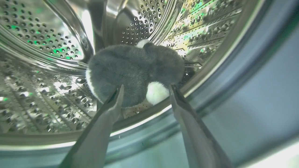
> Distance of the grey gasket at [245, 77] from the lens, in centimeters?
The depth is 10.9 cm.
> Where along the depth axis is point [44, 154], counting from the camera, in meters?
That's 0.122 m.
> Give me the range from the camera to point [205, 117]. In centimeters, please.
Point [205, 117] sits about 12.5 cm away.
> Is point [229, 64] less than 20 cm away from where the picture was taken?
Yep.
